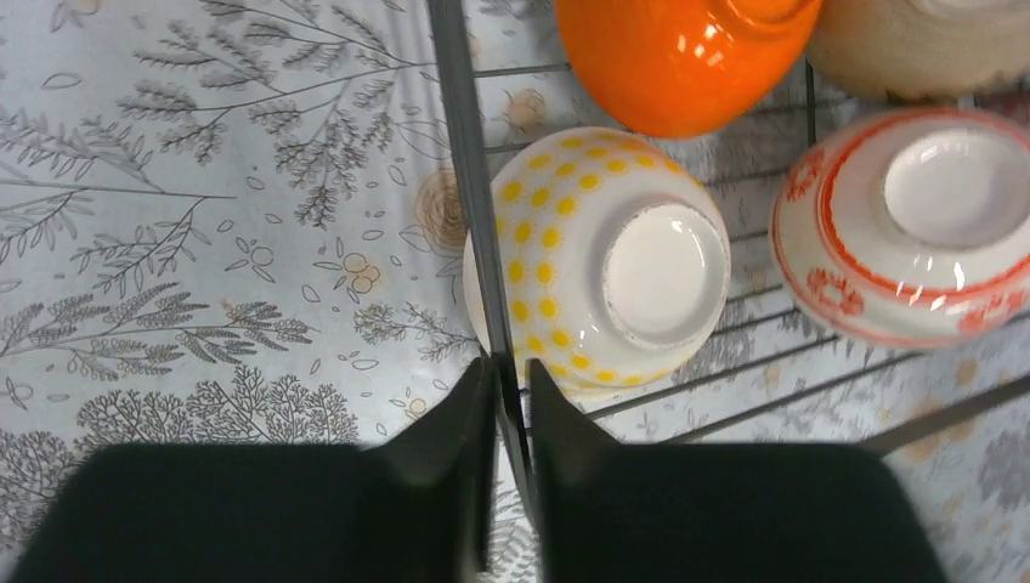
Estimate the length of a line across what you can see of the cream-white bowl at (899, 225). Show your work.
True size ~ 10.1 cm
Edge pixels: (899, 109), (899, 346)
Size in pixels = 346 - 109 = 237 px
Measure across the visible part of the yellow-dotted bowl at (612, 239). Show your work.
True size ~ 10.3 cm
Edge pixels: (598, 128), (633, 385)
Size in pixels = sqrt((633 - 598)**2 + (385 - 128)**2) = 259 px
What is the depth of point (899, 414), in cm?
35.8
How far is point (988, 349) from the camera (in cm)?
37.9
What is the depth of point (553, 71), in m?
0.243
